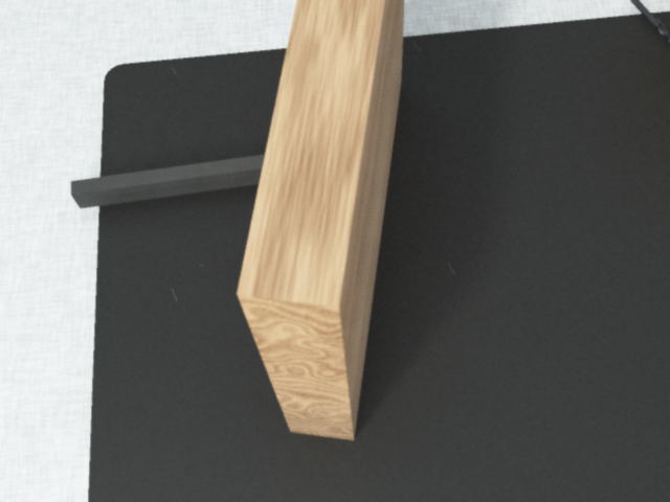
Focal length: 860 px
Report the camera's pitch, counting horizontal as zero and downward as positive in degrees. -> 65
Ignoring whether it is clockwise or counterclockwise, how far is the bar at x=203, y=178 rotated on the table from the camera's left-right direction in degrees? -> 8
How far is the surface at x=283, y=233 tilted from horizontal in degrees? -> 0
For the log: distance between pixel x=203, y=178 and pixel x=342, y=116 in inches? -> 7.9
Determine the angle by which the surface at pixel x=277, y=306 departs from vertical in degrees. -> 0
